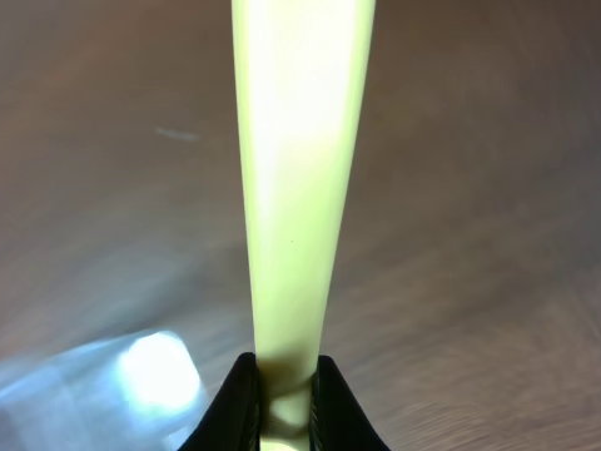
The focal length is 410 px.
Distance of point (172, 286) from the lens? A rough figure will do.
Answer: 0.25 m
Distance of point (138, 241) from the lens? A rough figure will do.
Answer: 0.25 m
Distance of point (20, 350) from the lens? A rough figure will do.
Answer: 0.28 m
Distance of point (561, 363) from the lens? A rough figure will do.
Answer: 0.19 m
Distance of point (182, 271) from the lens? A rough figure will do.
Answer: 0.25 m
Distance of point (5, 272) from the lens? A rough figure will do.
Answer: 0.28 m
